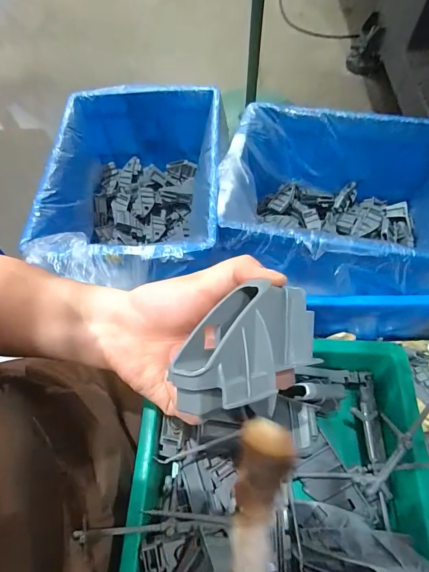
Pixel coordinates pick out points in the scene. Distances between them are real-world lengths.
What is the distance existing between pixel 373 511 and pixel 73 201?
84.6 centimetres

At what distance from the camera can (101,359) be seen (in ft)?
0.743

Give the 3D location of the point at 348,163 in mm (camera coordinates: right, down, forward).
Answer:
(374, -337, 996)

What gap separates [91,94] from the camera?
3.237ft

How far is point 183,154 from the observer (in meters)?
1.141

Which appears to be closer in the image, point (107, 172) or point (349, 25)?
point (107, 172)

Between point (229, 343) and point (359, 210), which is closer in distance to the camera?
point (229, 343)

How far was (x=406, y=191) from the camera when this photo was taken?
1.007 meters

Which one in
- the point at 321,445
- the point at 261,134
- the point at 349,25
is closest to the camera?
the point at 321,445

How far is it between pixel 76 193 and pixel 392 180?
0.858 meters

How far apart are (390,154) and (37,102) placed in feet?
4.709

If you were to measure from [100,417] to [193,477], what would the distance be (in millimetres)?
116

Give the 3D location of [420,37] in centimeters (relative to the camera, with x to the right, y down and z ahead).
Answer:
(66.9, -79.9, 119.6)

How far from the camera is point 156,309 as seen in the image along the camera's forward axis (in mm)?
209

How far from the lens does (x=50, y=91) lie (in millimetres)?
1570

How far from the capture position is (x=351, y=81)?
1484 millimetres

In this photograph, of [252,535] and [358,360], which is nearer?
[252,535]

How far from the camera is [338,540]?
270mm

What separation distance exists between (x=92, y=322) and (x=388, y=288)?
668mm

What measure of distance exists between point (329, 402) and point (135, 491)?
21.1 centimetres

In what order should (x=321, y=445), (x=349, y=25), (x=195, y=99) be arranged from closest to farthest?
1. (x=321, y=445)
2. (x=195, y=99)
3. (x=349, y=25)

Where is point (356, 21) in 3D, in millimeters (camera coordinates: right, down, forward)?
(729, -1343, 1892)

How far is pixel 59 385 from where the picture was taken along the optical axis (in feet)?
1.206
